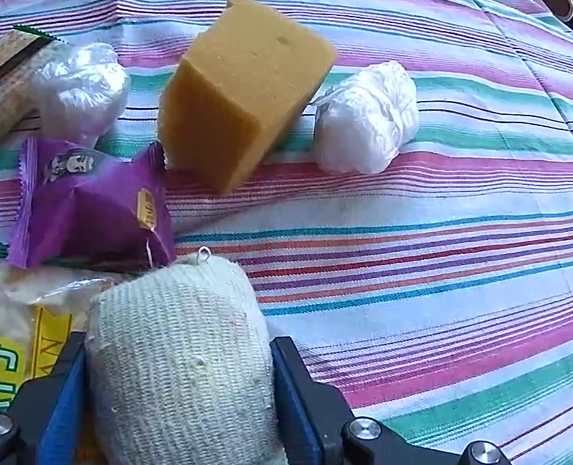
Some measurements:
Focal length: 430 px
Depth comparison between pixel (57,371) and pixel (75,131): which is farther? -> It's pixel (75,131).
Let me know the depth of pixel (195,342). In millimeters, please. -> Depth: 91 millimeters.
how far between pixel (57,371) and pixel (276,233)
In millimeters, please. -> Looks like 102 millimeters.
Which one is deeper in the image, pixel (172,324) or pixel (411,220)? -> Pixel (411,220) sits farther back.
